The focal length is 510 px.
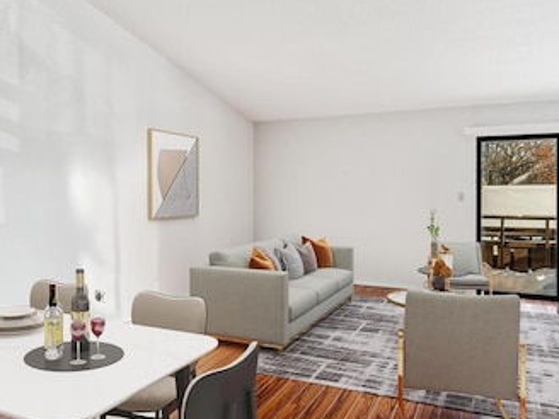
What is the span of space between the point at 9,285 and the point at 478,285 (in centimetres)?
438

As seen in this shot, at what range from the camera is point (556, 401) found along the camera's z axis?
329 centimetres

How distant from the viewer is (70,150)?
4.35 meters

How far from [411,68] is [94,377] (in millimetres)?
4665

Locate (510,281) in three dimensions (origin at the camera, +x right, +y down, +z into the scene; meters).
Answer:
(2.86, 0.90, 6.46)

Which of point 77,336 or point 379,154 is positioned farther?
point 379,154

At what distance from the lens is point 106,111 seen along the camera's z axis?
15.5ft

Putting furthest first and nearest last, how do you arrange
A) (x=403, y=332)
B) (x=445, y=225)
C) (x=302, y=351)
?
(x=445, y=225) > (x=302, y=351) > (x=403, y=332)

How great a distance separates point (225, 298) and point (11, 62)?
2548 millimetres

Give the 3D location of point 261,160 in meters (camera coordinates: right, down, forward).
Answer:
(-0.28, -0.73, 7.62)

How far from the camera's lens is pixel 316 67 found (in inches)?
215

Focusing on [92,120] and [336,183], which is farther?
[336,183]

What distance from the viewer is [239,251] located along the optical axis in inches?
189

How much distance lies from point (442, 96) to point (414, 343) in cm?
403

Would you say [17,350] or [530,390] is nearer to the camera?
[17,350]

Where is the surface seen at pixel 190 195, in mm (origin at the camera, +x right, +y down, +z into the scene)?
(-1060, -173, 5925)

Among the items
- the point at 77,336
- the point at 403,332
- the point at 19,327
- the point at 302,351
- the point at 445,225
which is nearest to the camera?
the point at 77,336

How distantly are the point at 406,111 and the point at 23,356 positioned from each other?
5.88 metres

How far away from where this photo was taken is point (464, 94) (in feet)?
19.7

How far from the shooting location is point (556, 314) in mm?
5500

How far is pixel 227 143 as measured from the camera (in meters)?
6.84

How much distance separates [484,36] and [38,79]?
3.80 meters

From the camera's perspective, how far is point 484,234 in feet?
21.3
